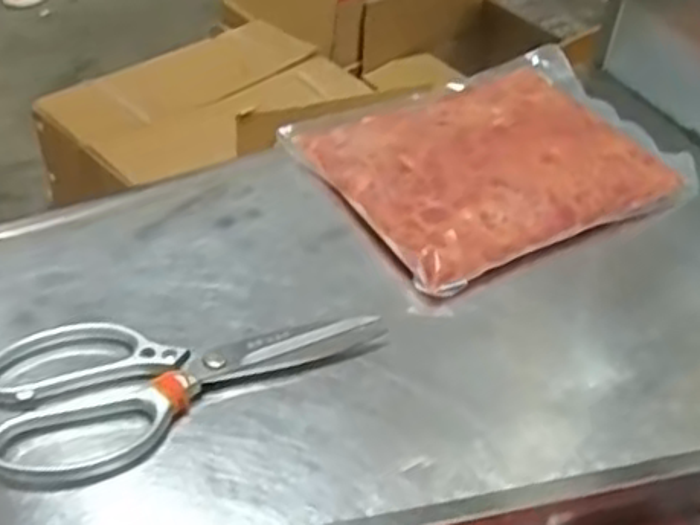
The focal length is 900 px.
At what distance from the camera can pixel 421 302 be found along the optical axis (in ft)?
1.96

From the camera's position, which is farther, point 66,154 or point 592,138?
point 66,154

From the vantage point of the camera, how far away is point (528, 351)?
1.858 feet

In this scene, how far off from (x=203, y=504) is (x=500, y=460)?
0.16 m

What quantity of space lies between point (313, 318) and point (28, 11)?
6.139 feet

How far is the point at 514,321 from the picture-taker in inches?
23.25

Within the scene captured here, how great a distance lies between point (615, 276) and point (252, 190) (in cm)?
26.7

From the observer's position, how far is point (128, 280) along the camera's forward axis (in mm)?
571

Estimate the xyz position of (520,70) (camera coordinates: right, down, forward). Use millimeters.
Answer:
(147, -165, 768)

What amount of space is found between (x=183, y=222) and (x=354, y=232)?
119 mm

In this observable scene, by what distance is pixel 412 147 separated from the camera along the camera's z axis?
659mm

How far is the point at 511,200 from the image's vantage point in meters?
0.63

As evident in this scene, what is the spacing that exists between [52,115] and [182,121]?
20.8cm

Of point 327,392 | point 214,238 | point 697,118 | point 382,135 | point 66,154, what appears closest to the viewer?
point 327,392

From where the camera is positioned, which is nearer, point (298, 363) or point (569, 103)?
point (298, 363)

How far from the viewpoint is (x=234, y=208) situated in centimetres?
63.7

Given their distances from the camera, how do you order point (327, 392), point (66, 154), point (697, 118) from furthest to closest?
point (66, 154) > point (697, 118) > point (327, 392)

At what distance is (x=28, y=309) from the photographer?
21.43 inches

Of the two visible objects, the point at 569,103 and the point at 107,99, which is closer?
the point at 569,103

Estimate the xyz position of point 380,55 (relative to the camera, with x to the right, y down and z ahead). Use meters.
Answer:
(0.059, -0.399, 1.732)

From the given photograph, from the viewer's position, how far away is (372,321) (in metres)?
0.56

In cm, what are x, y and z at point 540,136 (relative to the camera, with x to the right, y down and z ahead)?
(14.5, -9.6, 68.0)

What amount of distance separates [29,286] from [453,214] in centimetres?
27.7
